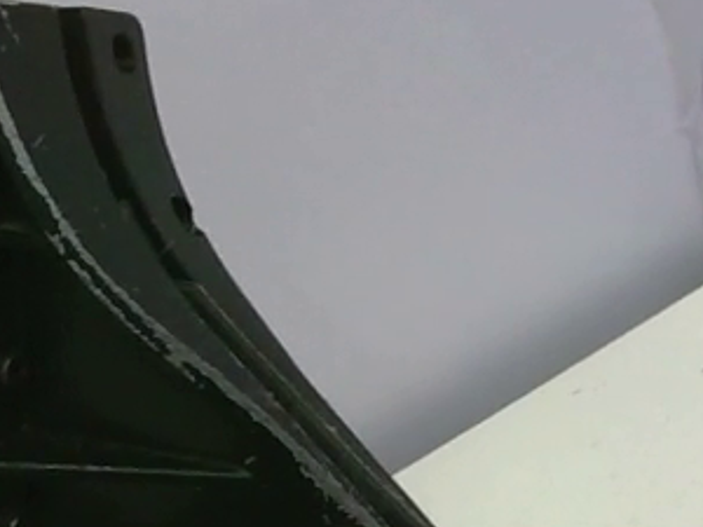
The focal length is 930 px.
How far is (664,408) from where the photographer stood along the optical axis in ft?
2.248

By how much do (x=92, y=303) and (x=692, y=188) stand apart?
0.807 m

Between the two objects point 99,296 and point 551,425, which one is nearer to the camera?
point 99,296

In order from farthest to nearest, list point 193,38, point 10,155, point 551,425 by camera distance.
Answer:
point 551,425, point 193,38, point 10,155

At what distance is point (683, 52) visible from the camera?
81.1 centimetres

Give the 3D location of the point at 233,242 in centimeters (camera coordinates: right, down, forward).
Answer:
(-9.0, -1.6, 69.7)

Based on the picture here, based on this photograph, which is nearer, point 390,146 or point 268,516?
point 268,516

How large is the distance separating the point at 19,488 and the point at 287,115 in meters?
0.563

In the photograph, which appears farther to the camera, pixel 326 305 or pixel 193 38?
pixel 326 305

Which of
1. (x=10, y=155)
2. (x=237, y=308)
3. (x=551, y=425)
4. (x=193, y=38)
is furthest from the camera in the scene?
(x=551, y=425)

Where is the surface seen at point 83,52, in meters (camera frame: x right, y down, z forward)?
(-0.045, -0.035, 0.151)

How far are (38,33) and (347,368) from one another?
64.2cm

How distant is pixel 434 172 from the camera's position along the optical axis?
75.2 cm

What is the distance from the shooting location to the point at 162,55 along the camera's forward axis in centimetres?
63.8

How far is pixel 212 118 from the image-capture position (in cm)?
66.5

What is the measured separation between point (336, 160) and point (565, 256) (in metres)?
0.238

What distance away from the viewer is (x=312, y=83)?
69.0 centimetres

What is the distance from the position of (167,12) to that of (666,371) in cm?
45.0

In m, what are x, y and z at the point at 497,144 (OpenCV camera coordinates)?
(0.116, -0.096, 0.770)

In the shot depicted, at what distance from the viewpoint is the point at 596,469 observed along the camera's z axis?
2.152 feet

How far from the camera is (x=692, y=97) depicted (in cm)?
83.1

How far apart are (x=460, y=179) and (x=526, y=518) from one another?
0.273 meters

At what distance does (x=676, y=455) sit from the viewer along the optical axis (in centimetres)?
64.1
